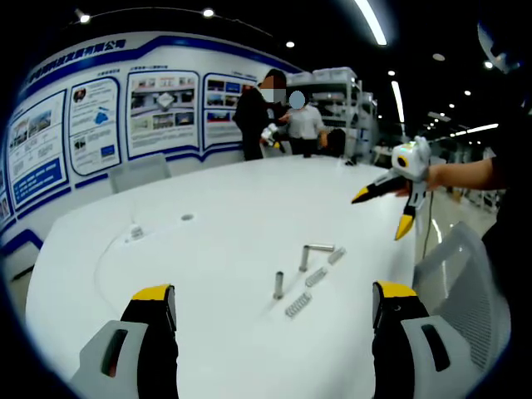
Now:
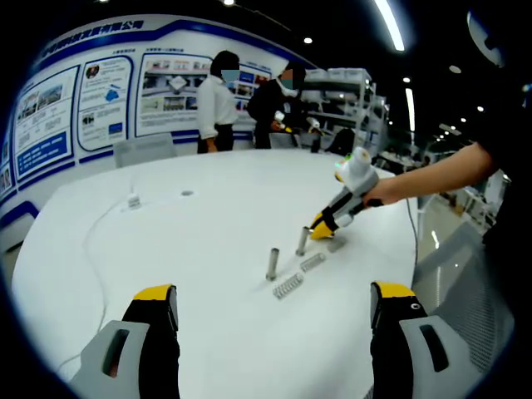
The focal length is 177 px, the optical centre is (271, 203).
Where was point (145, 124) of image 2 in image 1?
[137, 144]
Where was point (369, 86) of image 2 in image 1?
[355, 83]
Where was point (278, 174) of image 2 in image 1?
[274, 186]
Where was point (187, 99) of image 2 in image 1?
[176, 115]
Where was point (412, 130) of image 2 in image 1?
[402, 122]
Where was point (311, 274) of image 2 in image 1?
[316, 289]
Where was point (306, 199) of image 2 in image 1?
[304, 211]
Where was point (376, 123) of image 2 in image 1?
[365, 120]
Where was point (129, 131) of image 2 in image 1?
[121, 153]
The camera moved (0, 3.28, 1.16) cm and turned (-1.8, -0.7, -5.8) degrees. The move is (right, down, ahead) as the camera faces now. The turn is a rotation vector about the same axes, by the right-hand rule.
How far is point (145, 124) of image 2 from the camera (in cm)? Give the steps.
Match in image 1: (137, 144)
Lens distortion: too large to triangulate
Depth ≈ 148.1 cm
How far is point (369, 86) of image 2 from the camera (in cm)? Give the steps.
Match in image 1: (355, 83)
Lens distortion: too large to triangulate
Depth ≈ 187.9 cm
